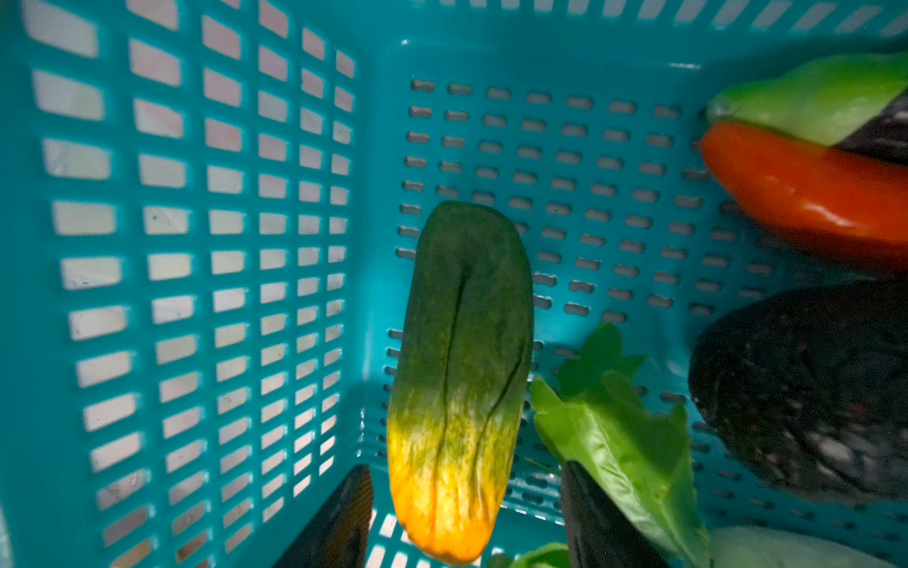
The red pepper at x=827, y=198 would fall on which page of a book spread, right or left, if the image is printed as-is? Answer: Right.
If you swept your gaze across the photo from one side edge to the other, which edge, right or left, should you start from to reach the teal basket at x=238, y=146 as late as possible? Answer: Right.
